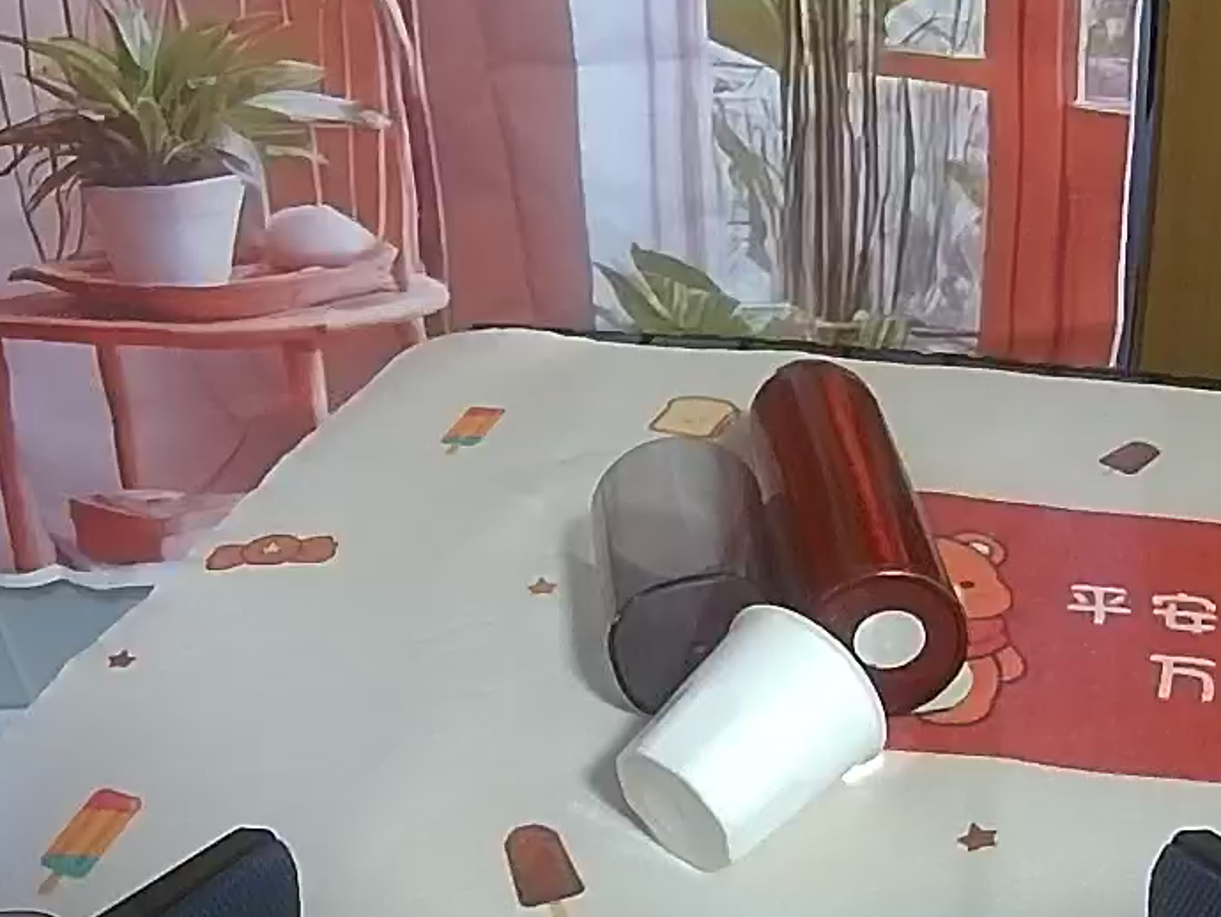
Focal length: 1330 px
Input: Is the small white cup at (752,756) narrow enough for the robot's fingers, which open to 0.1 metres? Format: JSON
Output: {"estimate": true}
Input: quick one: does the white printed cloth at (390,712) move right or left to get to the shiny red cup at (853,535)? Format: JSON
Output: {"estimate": "right"}
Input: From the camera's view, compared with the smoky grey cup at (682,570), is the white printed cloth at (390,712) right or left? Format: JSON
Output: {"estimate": "left"}
